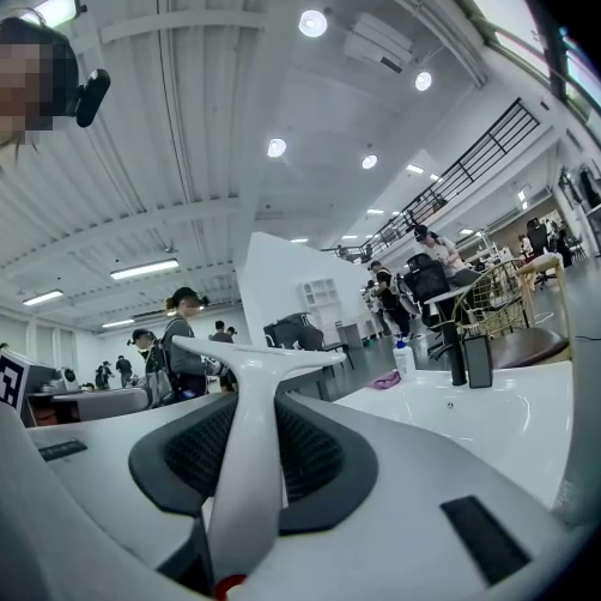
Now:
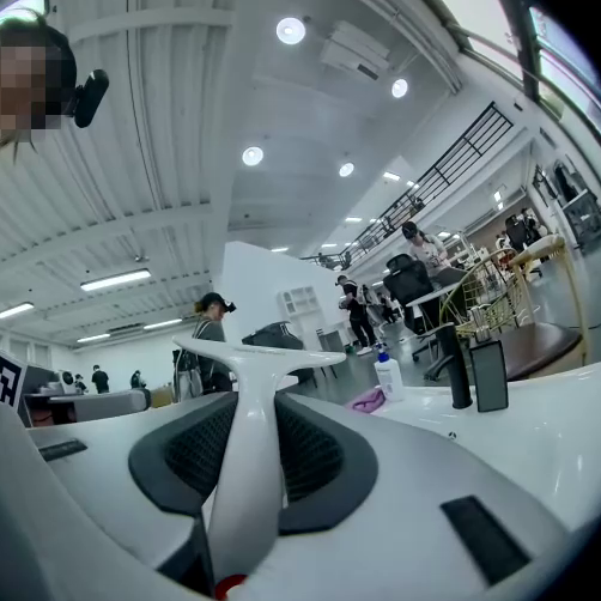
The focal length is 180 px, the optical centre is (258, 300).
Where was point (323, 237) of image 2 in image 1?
[344, 229]
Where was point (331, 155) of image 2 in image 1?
[354, 147]
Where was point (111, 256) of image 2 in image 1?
[141, 247]
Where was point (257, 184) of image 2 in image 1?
[280, 175]
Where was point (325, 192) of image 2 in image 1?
[347, 183]
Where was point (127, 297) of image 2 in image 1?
[153, 285]
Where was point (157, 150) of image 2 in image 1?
[189, 146]
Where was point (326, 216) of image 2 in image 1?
[347, 207]
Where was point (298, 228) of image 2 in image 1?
[319, 219]
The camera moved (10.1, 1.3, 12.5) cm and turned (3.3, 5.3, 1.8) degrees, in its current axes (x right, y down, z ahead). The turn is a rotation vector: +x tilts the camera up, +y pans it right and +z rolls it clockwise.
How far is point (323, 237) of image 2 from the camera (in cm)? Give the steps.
In image 1: (344, 229)
Lens distortion: too large to triangulate
Estimated depth ≈ 772.1 cm
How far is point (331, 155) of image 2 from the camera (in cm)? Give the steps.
In image 1: (354, 147)
Lens distortion: too large to triangulate
Estimated depth ≈ 445.9 cm
